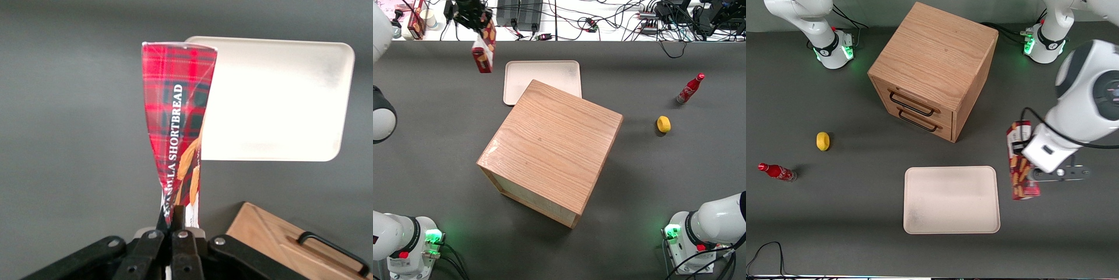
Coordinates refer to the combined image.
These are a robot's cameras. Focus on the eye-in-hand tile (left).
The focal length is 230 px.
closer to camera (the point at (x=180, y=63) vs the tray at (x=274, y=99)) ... the point at (x=180, y=63)
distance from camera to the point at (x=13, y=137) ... 50.2 centimetres
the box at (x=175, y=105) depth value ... 12.3 centimetres
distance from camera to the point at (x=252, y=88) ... 49.5 centimetres
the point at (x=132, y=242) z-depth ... 11.7 centimetres
